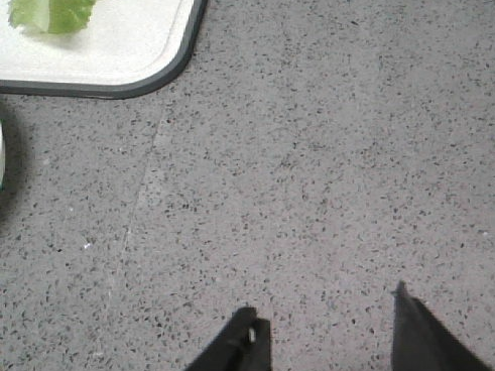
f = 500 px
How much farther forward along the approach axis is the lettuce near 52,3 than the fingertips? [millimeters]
267 millimeters
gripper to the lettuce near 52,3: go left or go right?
left
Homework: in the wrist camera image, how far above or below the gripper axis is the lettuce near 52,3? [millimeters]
up by 79 millimeters
